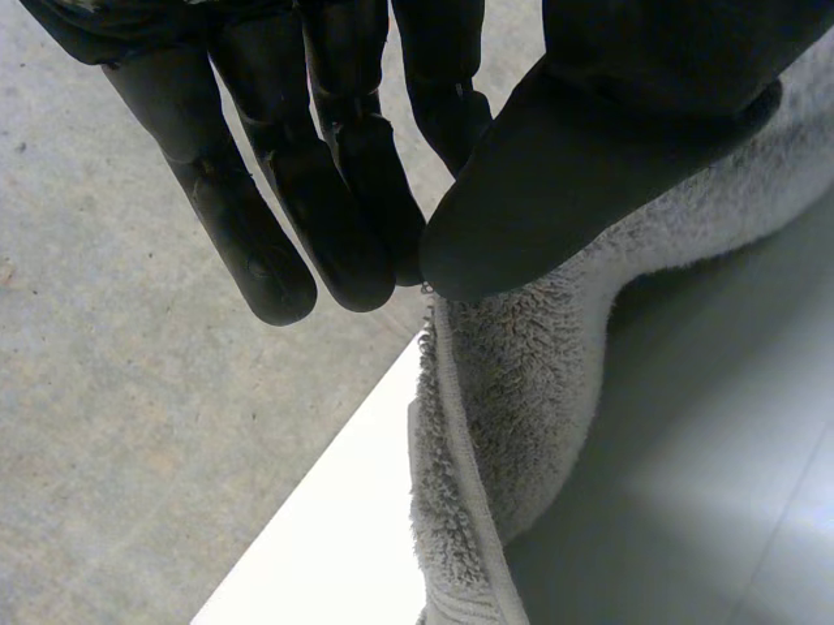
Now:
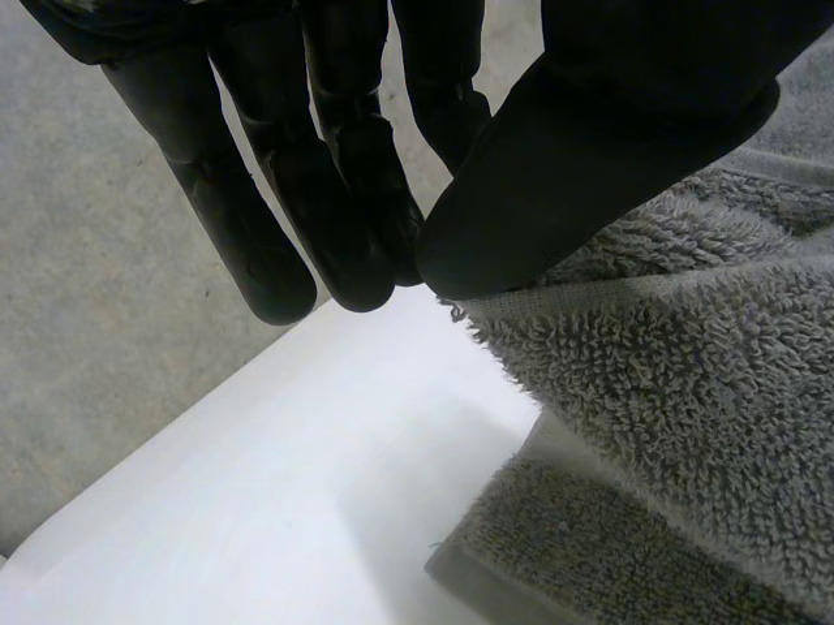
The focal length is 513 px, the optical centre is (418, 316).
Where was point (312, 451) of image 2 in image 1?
[389, 564]
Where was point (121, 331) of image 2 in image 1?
[181, 472]
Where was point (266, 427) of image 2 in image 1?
[339, 544]
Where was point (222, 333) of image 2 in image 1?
[275, 451]
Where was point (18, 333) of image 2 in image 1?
[87, 499]
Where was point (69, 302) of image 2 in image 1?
[128, 457]
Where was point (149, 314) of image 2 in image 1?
[203, 449]
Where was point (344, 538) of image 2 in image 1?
out of view
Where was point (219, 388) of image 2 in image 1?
[284, 506]
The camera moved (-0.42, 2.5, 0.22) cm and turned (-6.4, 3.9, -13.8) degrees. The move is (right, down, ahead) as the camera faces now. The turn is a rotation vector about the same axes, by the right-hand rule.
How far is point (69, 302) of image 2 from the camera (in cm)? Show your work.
In image 1: (128, 457)
Lens distortion: small
With the camera's turn undone = (128, 457) rotated by (6.4, -3.9, 13.8) degrees = (66, 324)
Disparity in y = 324 - 302 = 22 px
Pixels from centre = 324 - 316 = 8 px
Depth = (focal length · move down - pixels from centre · move ahead) / disparity = (513 · 2.5 - 8 · 0.22) / 22 = (1282.5 - 1.76) / 22 = 1280.74 / 22 = 58.2 cm
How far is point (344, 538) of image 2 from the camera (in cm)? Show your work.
In image 1: out of view, so can't triangulate
Depth by eye ≈ 28.1 cm
